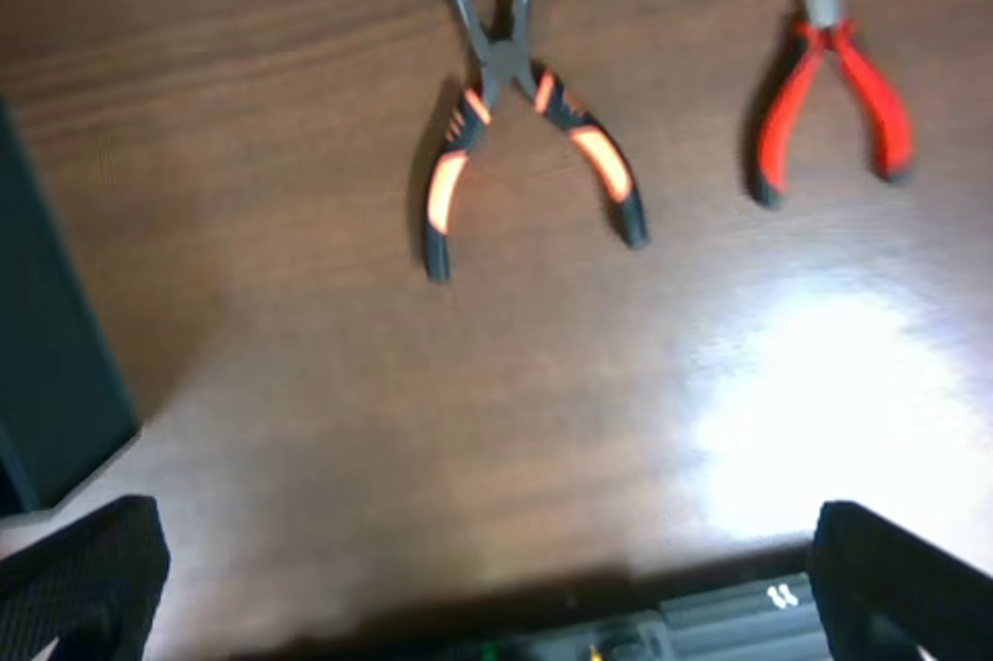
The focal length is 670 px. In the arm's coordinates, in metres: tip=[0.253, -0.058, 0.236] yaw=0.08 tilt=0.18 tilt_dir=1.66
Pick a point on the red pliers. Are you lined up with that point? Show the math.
Red pliers: at (825, 29)
Going straight down, the gripper lands at: (490, 239)
Gap right in the picture ≈ 0.151 m
Gap up in the picture ≈ 0.097 m
Picture right, in the arm's axes = (cos(yaw), sin(yaw)) = (cos(0.08), sin(0.08)) = (0.997, 0.080)
Picture up, in the arm's axes = (-sin(yaw), cos(yaw)) = (-0.080, 0.997)
Move = gap right · picture right + gap up · picture up = 0.151 · (0.997, 0.080) + 0.097 · (-0.080, 0.997) = (0.143, 0.109) m
New position = tip + move = (0.253, -0.058) + (0.143, 0.109) = (0.396, 0.051) m
Length of the move = √(0.143² + 0.109²) = 0.180 m
Lined up (within 0.02 m)? 0.180 ≥ 0.02, so no
